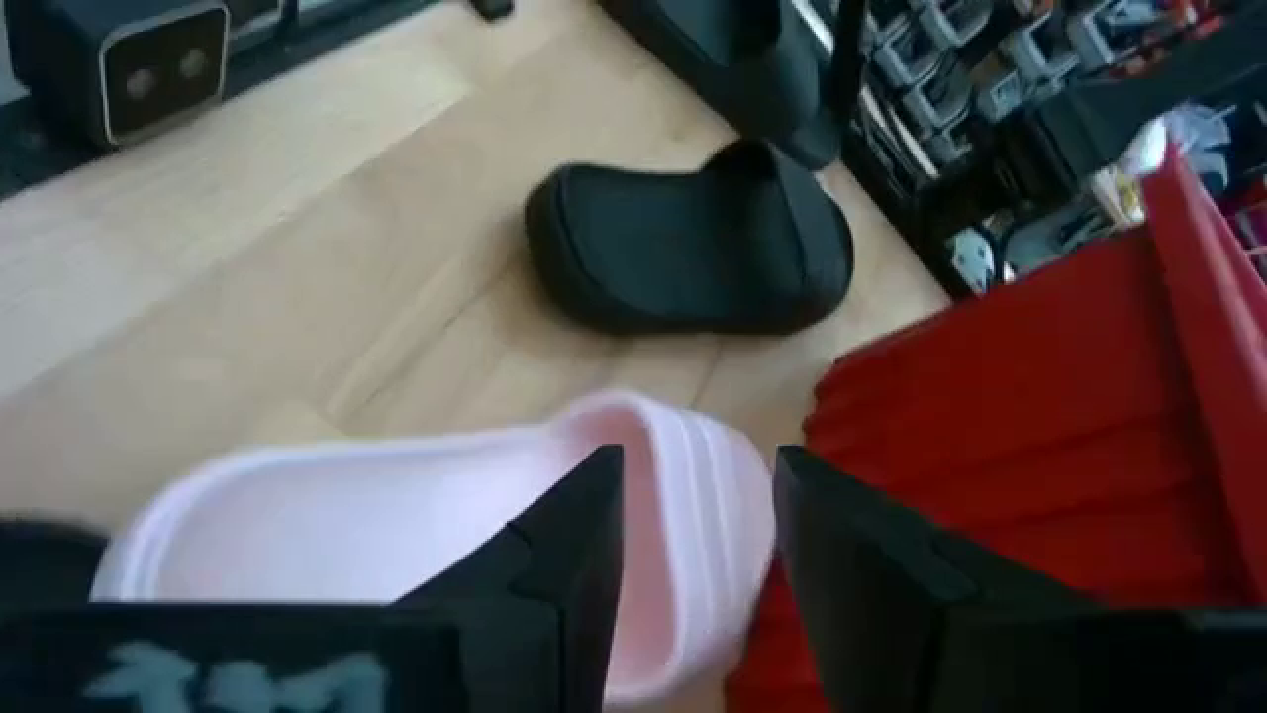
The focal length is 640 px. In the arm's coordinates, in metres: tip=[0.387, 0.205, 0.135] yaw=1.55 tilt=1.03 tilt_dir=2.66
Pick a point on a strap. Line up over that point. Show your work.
Strap: pixel (682, 494)
Spot straight below the gripper: (399, 591)
Error right in the image ≈ 0.071 m
Error up in the image ≈ 0.030 m
Image right, in the arm's axes = (cos(yaw), sin(yaw)) = (cos(1.55), sin(1.55)) = (0.021, 1.000)
Image up, in the arm's axes = (-sin(yaw), cos(yaw)) = (-1.000, 0.021)
Move = error right × image right + error up × image up = 0.071 × (0.021, 1.000) + 0.030 × (-1.000, 0.021) = (-0.029, 0.072) m
Goal = tip + move = (0.387, 0.205) + (-0.029, 0.072) = (0.358, 0.277) m
Distance to move = √((-0.029)² + 0.072²) = 0.078 m
Lined up to begin with (within 0.02 m)? 0.078 ≥ 0.02, so no
